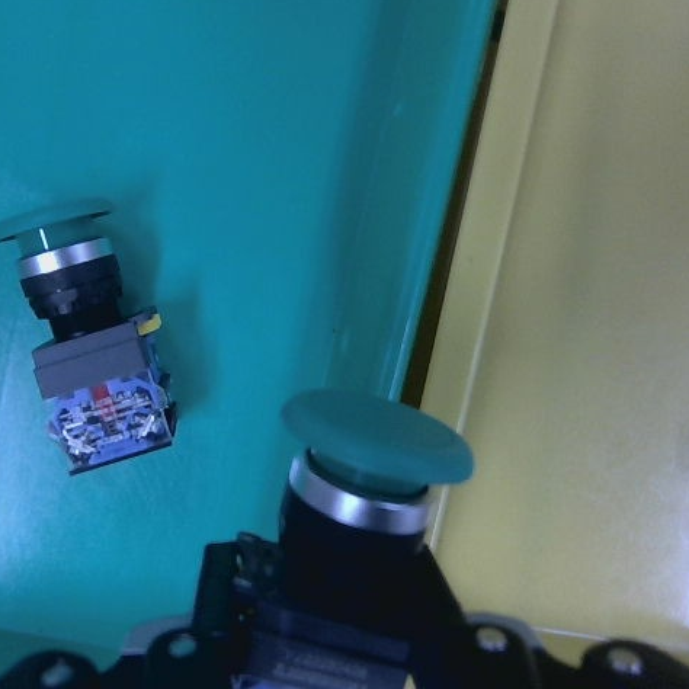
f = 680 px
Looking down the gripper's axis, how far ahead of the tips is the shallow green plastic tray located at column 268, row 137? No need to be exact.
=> 7 cm
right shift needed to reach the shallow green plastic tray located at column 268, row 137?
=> no
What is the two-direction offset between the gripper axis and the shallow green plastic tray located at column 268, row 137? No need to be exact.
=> 1 cm left, then 11 cm up
